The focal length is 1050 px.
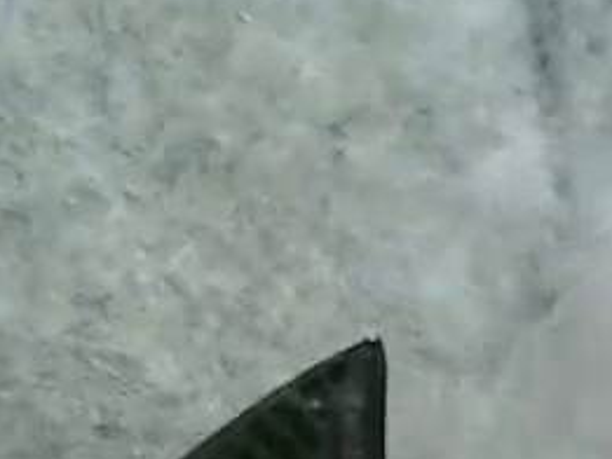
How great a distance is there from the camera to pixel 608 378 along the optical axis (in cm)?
14.7

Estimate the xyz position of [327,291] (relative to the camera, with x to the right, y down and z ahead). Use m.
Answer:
(0.003, 0.009, 0.152)

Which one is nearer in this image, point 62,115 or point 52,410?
point 62,115

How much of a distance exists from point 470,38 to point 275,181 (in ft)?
0.112

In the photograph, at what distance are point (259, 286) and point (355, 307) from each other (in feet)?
0.046

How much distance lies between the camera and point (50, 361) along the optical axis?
172 mm

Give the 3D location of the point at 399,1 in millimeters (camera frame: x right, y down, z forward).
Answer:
(11, -28, 128)

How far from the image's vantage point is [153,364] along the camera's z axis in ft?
0.547

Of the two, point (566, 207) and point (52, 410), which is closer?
point (566, 207)

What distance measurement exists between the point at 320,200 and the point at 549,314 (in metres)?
0.036

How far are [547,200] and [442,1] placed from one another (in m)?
0.030

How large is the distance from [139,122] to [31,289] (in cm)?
3.5

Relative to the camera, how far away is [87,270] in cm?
16.1

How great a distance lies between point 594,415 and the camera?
0.151m

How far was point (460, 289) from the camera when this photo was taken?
0.480 feet

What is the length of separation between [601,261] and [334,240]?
0.121ft

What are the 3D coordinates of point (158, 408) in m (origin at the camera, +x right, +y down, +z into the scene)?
(-0.022, 0.028, 0.171)

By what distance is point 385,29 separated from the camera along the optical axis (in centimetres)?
13.0

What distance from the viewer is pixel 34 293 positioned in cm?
16.6

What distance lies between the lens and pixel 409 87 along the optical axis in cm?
13.3
